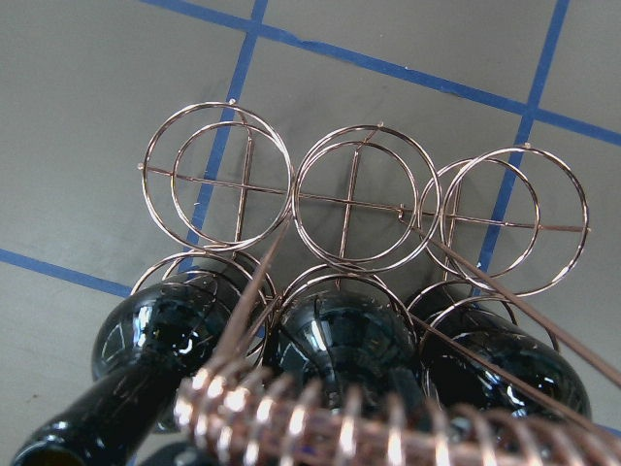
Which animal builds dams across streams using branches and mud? Beavers build dams across streams using branches and mud.
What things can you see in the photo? I can see a copper-coloured wire rack, several dark glossy bottles and a grey surface with blue lines.
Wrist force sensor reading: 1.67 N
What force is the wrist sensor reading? The wrist sensor is reading 1.67 N.
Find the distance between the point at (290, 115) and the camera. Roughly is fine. The camera is 15 inches from the point at (290, 115).
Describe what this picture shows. A copper-coloured wire rack with round loops holds dark, shiny bottles in its lower loops while the upper loops are empty, all against a grey surface crossed by blue lines.
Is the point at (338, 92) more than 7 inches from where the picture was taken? Yes
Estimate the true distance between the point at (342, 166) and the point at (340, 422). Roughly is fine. Around 11 inches.
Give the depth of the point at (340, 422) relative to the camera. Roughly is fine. Roughly 5 inches from the viewpoint.
